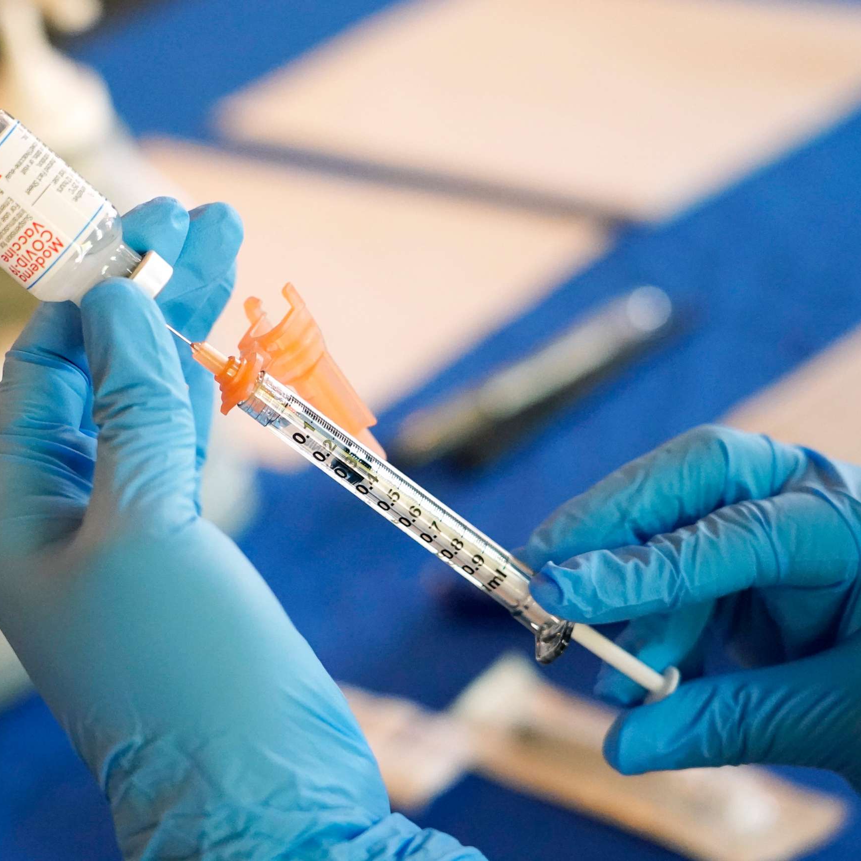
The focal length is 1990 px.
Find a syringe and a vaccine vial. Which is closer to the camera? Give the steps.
Syringe: at (419, 516), depth ≈ 42.4 cm
Vaccine vial: at (38, 215), depth ≈ 38.0 cm
Comparison: 38.0 < 42.4
Closer to the camera: vaccine vial
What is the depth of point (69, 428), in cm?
42.5
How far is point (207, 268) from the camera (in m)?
0.424
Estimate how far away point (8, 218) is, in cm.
37.9
